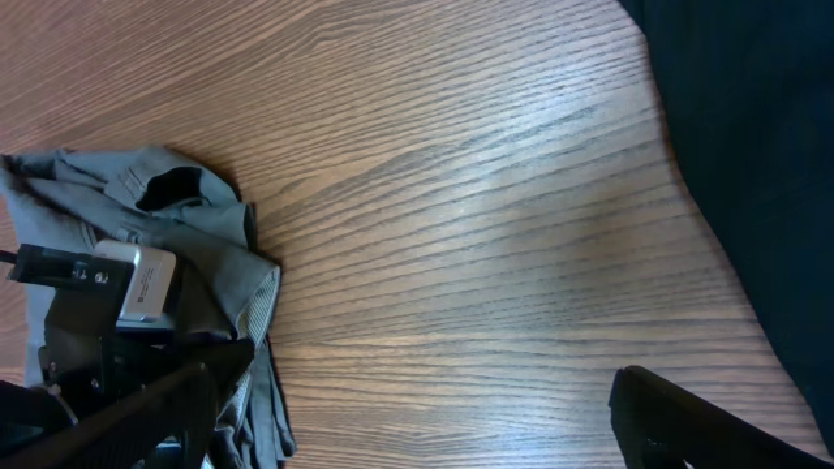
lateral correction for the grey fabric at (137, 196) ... left
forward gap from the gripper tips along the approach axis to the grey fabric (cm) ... 22.2
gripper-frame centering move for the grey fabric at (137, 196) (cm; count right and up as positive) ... -20.6, -3.4
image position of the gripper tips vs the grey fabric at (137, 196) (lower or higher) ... lower
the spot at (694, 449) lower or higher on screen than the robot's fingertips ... lower
